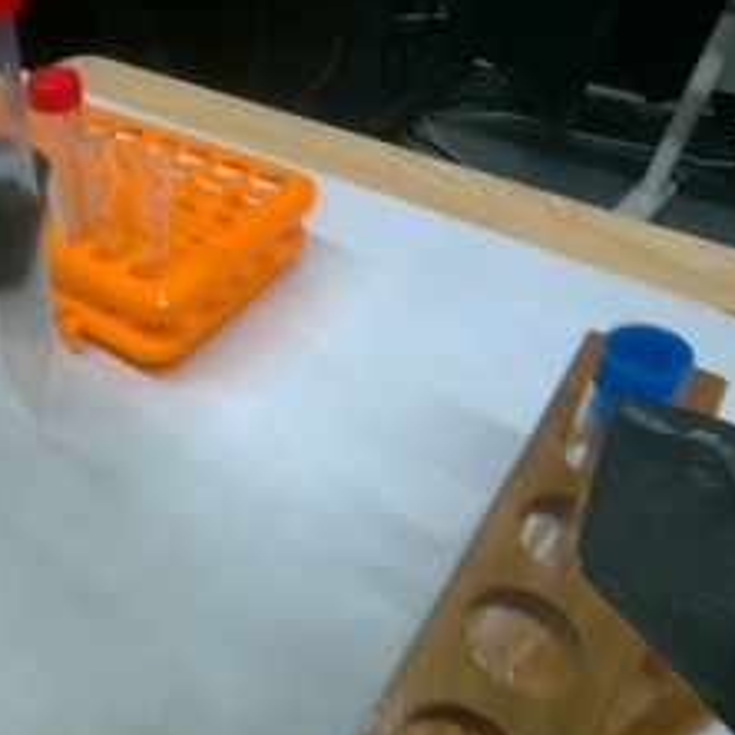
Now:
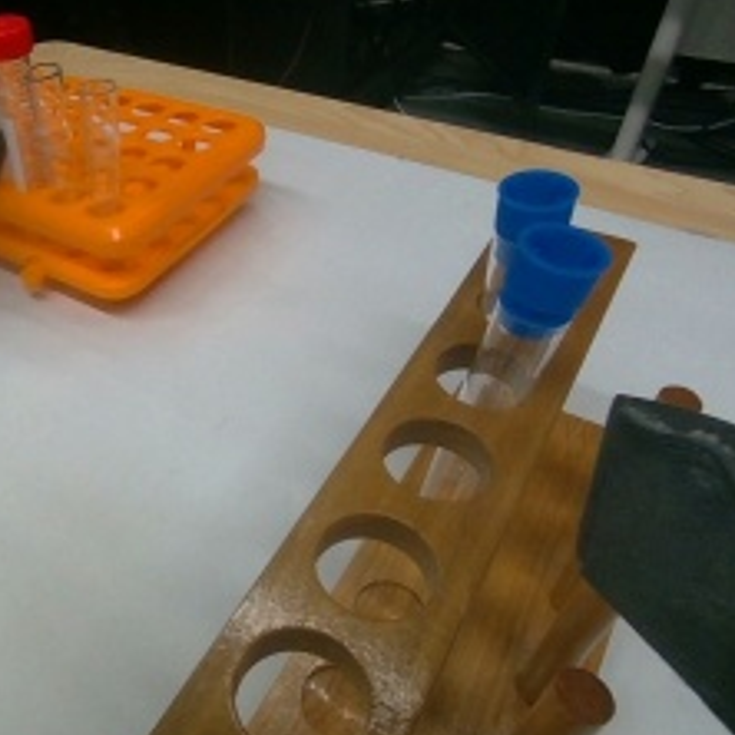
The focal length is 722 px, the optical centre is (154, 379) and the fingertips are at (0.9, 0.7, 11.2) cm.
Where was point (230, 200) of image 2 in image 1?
[275, 257]
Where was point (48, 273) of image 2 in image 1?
[84, 327]
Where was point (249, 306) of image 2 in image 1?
[296, 375]
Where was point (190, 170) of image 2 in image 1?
[240, 229]
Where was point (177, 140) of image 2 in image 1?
[224, 193]
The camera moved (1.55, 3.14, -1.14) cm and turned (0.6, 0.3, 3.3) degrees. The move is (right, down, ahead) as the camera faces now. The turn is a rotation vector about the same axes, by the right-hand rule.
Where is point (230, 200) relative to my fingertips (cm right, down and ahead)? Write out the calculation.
In image 1: (275, 257)
Lens distortion: small
With the camera's turn undone = (275, 257) rotated by (-0.6, -0.3, -3.3) degrees = (264, 258)
Shift in y = 258 - 200 = 58 px
Pixels from centre = 258 - 379 = -121 px
Depth = (focal length * move down - pixels from centre * move ahead) / shift = (722 * 3.14 - (-121) * (-1.14)) / 58 = (2267.08 - 137.94) / 58 = 2129.14 / 58 = 36.7 cm
Right of the camera = (x - centre x) * depth / focal length = (230 - 154) * 36.7 / 722 = 3.9 cm
Down from the camera = (y - centre y) * depth / focal length = (200 - 379) * 36.7 / 722 = -9.1 cm
Offset = (right, down, depth) - fingertips = (3.9, -9.1, 36.7) - (0.9, 0.7, 11.2) = (3.0, -9.8, 25.5) cm
Would closing now pinch that exact spot? no
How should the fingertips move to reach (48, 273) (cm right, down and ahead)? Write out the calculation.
In image 1: (84, 327)
Lens distortion: small
With the camera's turn undone = (84, 327) rotated by (-0.6, -0.3, -3.3) degrees = (78, 339)
Shift in y = 339 - 273 = 66 px
Pixels from centre = 339 - 379 = -40 px
Depth = (focal length * move down - pixels from centre * move ahead) / shift = (722 * 3.14 - (-40) * (-1.14)) / 66 = (2267.08 - 45.6) / 66 = 2221.48 / 66 = 33.7 cm
Right of the camera = (x - centre x) * depth / focal length = (48 - 154) * 33.7 / 722 = -4.9 cm
Down from the camera = (y - centre y) * depth / focal length = (273 - 379) * 33.7 / 722 = -4.9 cm
Offset = (right, down, depth) - fingertips = (-4.9, -4.9, 33.7) - (0.9, 0.7, 11.2) = (-5.8, -5.6, 22.5) cm
Would closing now pinch that exact spot? no
